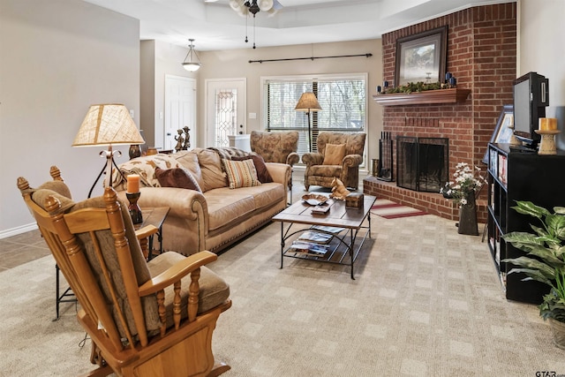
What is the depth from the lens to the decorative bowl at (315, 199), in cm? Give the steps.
Edges: (301, 197), (326, 201)
Actual size parallel to the image plane ≈ 24.7 cm
Size in pixels = √((326 - 301)² + (201 - 197)²) = 25 px
Focal length ≈ 390 px
Distance = focal length · actual size / size in pixels = 390 · 24.7 / 25 = 385.3 cm
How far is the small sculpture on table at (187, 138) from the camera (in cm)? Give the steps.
Edges: (186, 125), (186, 150)
Actual size parallel to the image plane ≈ 33.3 cm
Size in pixels = 150 - 125 = 25 px
Distance = focal length · actual size / size in pixels = 390 · 33.3 / 25 = 519.5 cm
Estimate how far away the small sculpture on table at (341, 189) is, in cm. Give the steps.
Edges: (338, 178), (339, 199)
Actual size parallel to the image plane ≈ 21.9 cm
Size in pixels = √((339 - 338)² + (199 - 178)²) = 21 px
Distance = focal length · actual size / size in pixels = 390 · 21.9 / 21 = 406.7 cm
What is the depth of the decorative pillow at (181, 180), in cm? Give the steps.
Edges: (155, 177), (198, 183)
Actual size parallel to the image plane ≈ 36.8 cm
Size in pixels = √((198 - 155)² + (183 - 177)²) = 43 px
Distance = focal length · actual size / size in pixels = 390 · 36.8 / 43 = 333.8 cm
